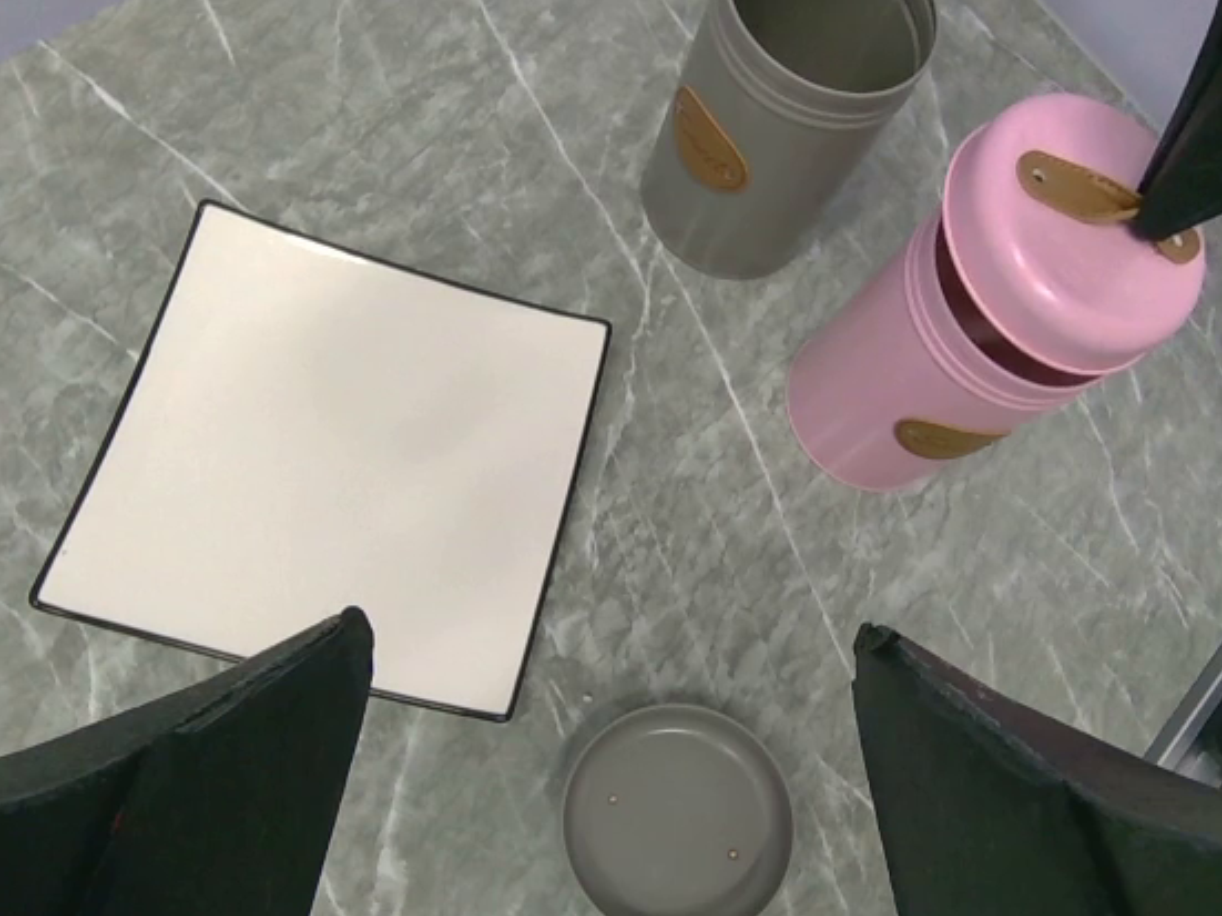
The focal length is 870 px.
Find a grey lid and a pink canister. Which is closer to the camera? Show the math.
Grey lid: pixel (679, 828), depth: about 42.5 cm
Pink canister: pixel (1019, 298), depth: about 31.2 cm
Compare the depths: 31.2 < 42.5
Closer: pink canister
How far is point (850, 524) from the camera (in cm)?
49.7
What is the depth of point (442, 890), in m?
0.40
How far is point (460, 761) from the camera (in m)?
0.42
